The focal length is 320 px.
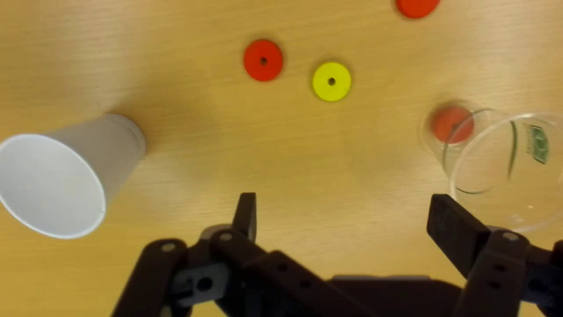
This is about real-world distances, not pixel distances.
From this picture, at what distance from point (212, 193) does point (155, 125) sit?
0.097 metres

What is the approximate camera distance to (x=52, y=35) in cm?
30.6

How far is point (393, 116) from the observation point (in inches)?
12.73

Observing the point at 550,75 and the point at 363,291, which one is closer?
the point at 363,291

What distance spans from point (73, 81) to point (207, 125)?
0.138 meters

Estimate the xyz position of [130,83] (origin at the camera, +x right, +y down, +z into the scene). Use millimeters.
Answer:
(-151, -76, 322)

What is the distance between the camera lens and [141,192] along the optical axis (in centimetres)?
37.3

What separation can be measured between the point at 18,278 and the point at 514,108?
25.02 inches

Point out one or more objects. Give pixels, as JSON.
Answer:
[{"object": "yellow ring", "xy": [332, 81]}, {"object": "red ring", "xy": [264, 60]}, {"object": "clear cup", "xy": [506, 167]}]

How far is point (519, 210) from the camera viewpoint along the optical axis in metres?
0.287

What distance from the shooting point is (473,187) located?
0.350 metres

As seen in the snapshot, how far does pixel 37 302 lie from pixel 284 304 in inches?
21.13

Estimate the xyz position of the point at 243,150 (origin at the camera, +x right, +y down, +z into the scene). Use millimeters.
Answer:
(-42, -10, 346)

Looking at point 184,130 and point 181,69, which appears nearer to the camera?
point 181,69

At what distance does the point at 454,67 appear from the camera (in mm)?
302

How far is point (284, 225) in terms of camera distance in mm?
383

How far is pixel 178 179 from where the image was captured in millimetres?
365

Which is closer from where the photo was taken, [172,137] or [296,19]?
[296,19]
